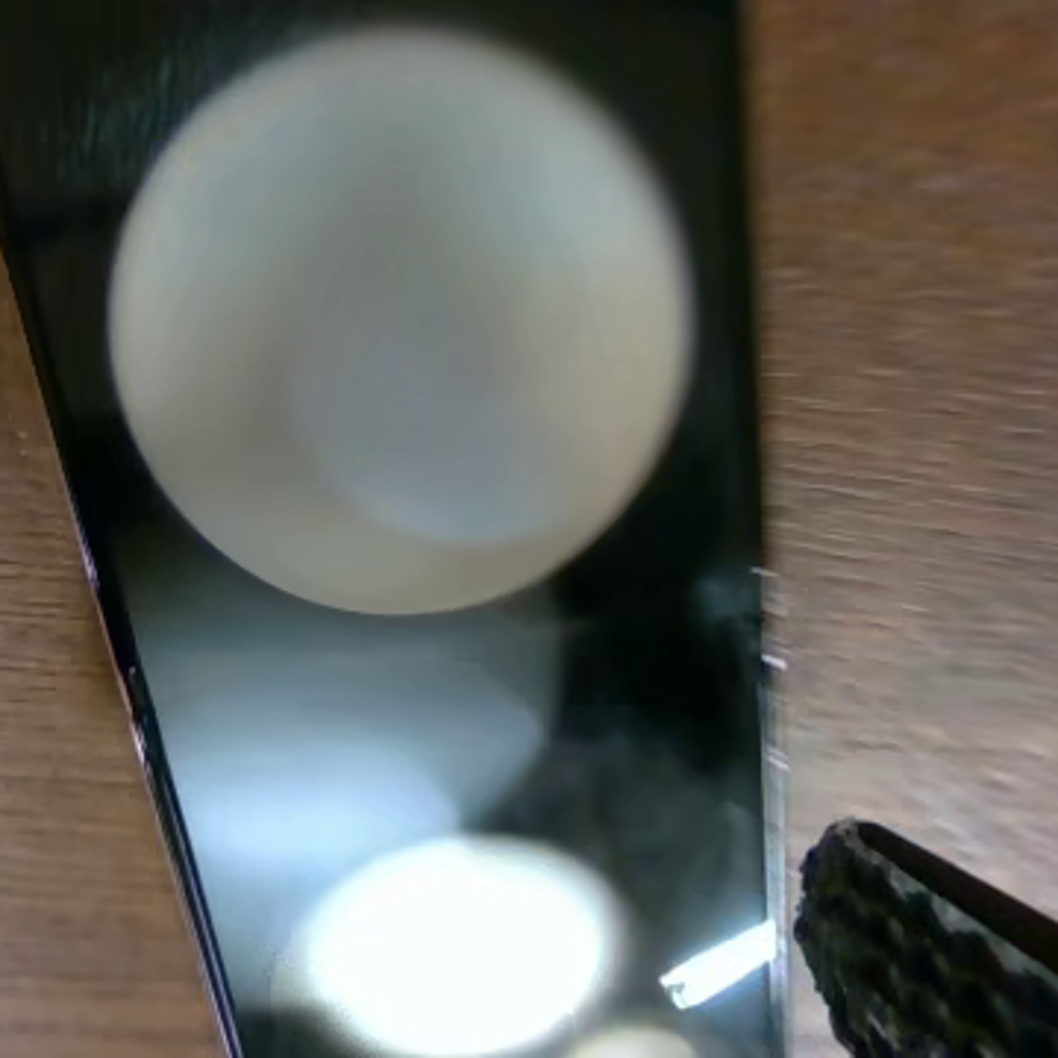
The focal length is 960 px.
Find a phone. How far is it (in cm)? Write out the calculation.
Position in the image: (430, 721)
Endpoints: (86, 542), (758, 505)
Span in pixels = √((758 - 86)² + (542 - 505)²) = 673 px
Real span ≈ 7.5 cm
Distance = focal length × real span / span in pixels = 960 × 7.5 / 673 = 10.7 cm
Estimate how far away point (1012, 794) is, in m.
0.120
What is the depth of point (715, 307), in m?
0.100
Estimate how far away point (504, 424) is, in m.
0.102
